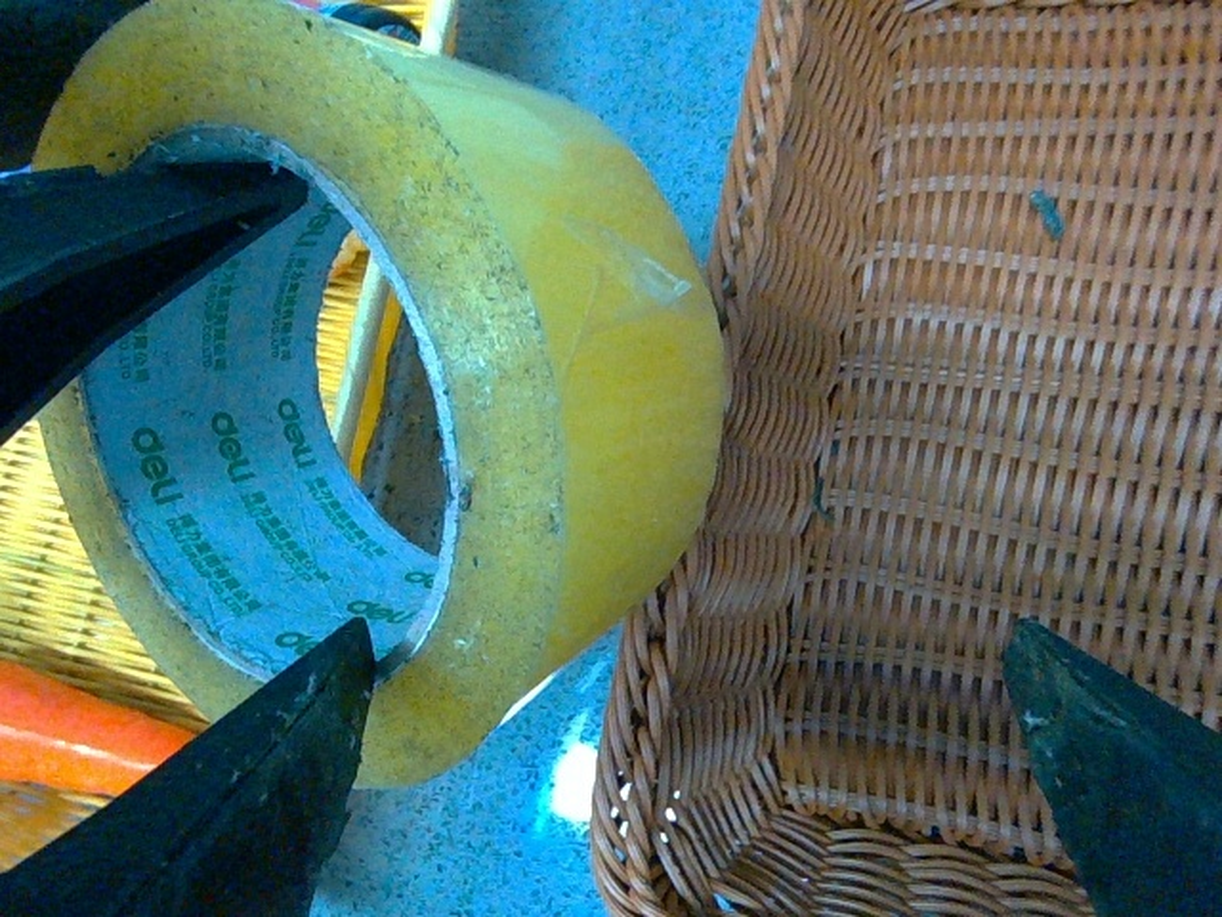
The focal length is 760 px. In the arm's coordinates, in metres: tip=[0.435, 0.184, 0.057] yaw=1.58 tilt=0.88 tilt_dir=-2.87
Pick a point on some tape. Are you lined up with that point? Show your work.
Tape: at (556, 365)
Spot straight below the gripper: (775, 684)
Gap right in the image ≈ -0.006 m
Gap up in the image ≈ 0.027 m
Image right, in the arm's axes = (cos(yaw), sin(yaw)) = (cos(1.58), sin(1.58)) = (-0.009, 1.000)
Image up, in the arm's axes = (-sin(yaw), cos(yaw)) = (-1.000, -0.009)
Move = gap right × image right + gap up × image up = -0.006 × (-0.009, 1.000) + 0.027 × (-1.000, -0.009) = (-0.027, -0.006) m
New position = tip + move = (0.435, 0.184) + (-0.027, -0.006) = (0.408, 0.178) m
Distance to move = √((-0.027)² + (-0.006)²) = 0.028 m
Lined up (within 0.02 m)? 0.028 ≥ 0.02, so no
